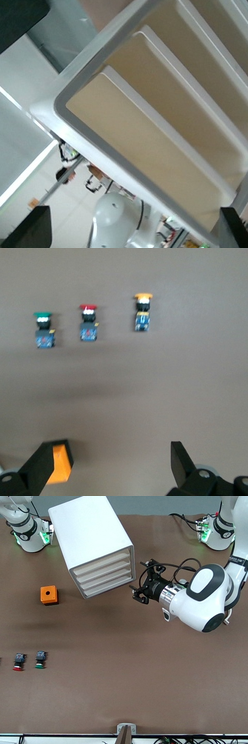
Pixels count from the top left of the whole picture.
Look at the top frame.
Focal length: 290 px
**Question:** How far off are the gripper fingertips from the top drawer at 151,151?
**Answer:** approx. 0.174 m

